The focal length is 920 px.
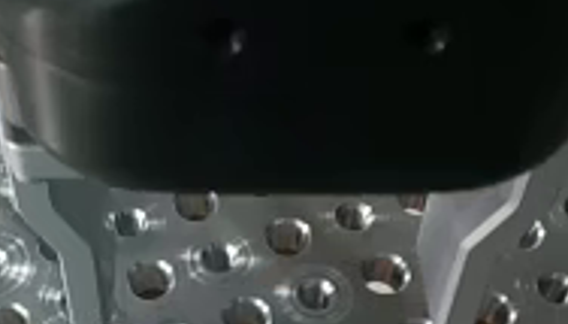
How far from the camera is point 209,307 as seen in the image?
0.558 ft

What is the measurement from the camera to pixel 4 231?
0.586 ft

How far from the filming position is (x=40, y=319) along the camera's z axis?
0.167m

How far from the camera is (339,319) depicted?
0.557 feet

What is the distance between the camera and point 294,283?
0.572 ft

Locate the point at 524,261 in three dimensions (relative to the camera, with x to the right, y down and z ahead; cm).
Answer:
(4.6, 1.9, 18.0)

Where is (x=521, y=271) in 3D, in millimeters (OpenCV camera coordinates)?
(45, 21, 179)

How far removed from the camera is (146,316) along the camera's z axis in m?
0.168

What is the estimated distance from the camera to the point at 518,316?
172mm

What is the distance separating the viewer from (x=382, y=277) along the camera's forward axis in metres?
0.178

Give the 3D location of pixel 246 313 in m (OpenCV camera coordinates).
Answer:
(-0.007, 0.029, 0.173)

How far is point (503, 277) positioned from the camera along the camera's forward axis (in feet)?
0.582
